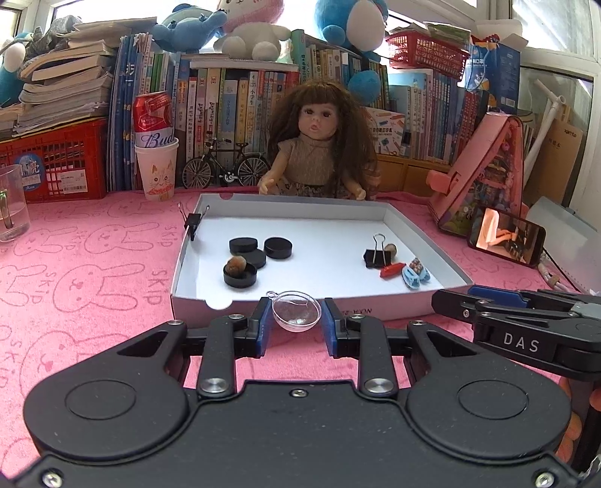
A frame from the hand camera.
Let me check the distance from the point at column 339, row 373 to the point at column 408, row 22. Give it in centimetres.
=> 89
Depth to the point at column 503, row 210, please. Give it in centimetres.
=> 41
Could you estimate how far the point at column 480, row 149 is from the camera (centimetres)?
=> 42
Please report the distance between the lens and the point at column 373, row 95. Give it in centimetres.
=> 53
Of the point at column 355, row 460 and the point at column 408, row 22, which sits deeper in the scene?
=> point at column 408, row 22
What distance is the point at column 192, row 274 from the camera at (centimetres)?
=> 27
distance camera the point at column 339, row 373
Give it in centimetres.
=> 20
How distant is the point at column 355, row 460 from the point at column 503, row 210 (centimetres)?
=> 53
